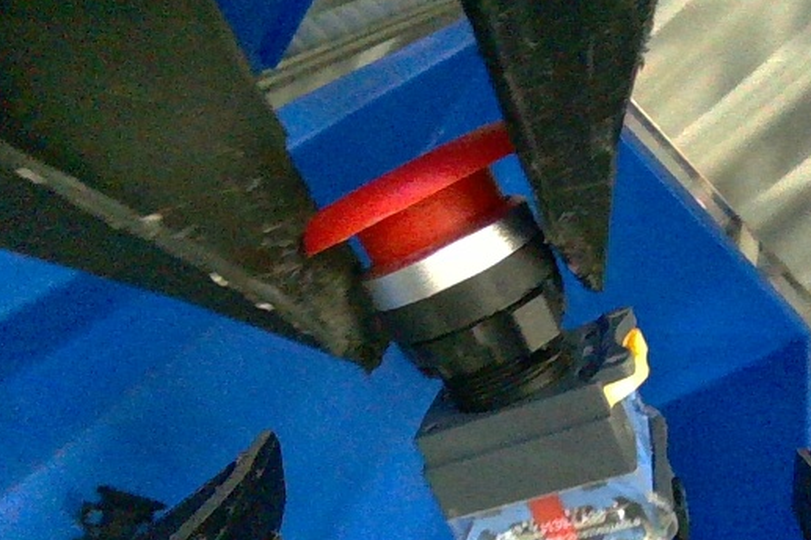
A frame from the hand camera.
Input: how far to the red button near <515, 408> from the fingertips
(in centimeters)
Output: Roughly 1.4 centimeters.
